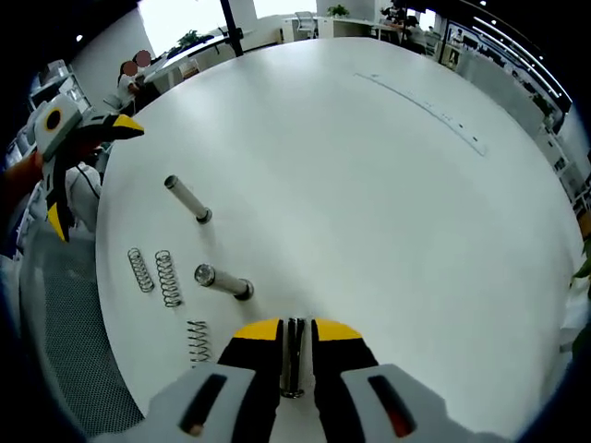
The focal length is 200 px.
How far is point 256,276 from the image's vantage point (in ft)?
0.474

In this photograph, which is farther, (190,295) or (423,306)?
(190,295)

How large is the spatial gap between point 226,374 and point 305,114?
0.271m

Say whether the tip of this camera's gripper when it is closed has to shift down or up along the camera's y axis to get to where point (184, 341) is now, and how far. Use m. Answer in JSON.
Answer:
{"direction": "down", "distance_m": 0.033}

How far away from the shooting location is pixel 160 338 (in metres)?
0.124

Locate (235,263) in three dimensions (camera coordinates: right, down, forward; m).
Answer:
(-0.051, 0.028, 0.150)

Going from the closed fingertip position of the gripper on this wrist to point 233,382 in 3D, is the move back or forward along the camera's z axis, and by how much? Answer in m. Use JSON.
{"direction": "back", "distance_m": 0.077}

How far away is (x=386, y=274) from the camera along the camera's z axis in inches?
5.33

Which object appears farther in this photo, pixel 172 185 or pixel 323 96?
pixel 323 96

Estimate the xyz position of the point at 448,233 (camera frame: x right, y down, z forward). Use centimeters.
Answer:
(13.9, 0.3, 14.2)

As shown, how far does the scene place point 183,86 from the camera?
1.285 feet

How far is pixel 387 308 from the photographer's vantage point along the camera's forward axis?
0.408ft

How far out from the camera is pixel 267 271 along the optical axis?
0.145 metres

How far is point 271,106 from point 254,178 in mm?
144

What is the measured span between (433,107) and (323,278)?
1.150ft

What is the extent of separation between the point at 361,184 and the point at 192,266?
0.559 feet

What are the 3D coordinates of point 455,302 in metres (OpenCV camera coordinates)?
(0.133, 0.062, 0.116)

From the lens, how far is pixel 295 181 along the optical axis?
17.9 centimetres

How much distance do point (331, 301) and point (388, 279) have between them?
46 mm

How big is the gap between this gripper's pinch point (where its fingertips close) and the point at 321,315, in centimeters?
1.3

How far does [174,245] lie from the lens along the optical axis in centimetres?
16.2

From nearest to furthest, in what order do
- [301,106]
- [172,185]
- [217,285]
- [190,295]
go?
[217,285] → [172,185] → [190,295] → [301,106]

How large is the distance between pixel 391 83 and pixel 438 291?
0.376 m

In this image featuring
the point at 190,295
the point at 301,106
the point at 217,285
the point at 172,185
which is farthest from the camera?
the point at 301,106

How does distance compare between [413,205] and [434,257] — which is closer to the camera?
[434,257]

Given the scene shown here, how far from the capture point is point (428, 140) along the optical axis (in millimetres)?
194

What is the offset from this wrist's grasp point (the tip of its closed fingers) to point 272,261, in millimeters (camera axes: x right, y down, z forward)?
(-24, -37, 23)
